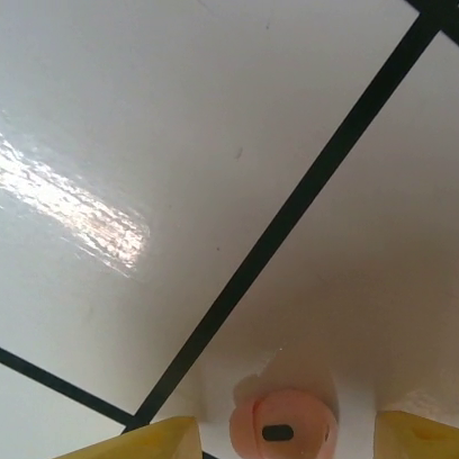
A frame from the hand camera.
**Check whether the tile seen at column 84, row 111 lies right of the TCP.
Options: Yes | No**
No

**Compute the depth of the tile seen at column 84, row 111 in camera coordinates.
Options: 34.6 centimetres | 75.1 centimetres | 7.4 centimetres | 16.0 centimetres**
7.4 centimetres

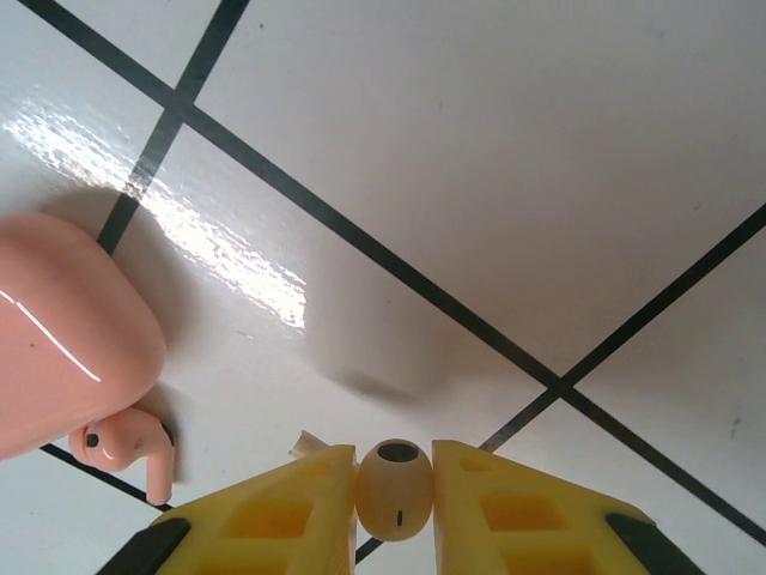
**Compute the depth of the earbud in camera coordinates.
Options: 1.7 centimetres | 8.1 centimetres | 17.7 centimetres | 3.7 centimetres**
8.1 centimetres

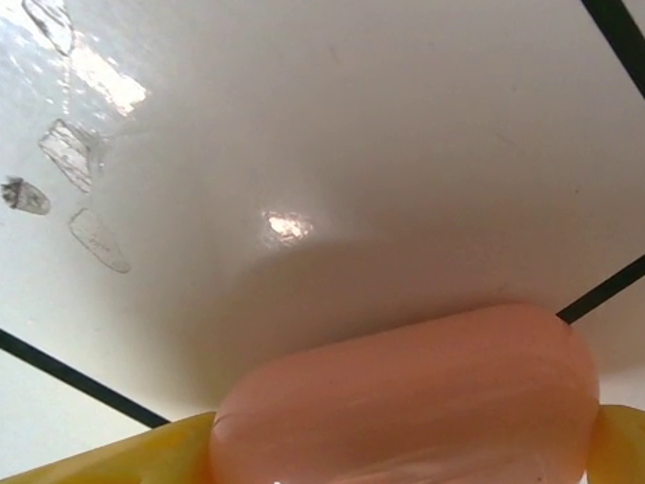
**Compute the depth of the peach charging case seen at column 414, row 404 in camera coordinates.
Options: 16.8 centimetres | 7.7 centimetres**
7.7 centimetres

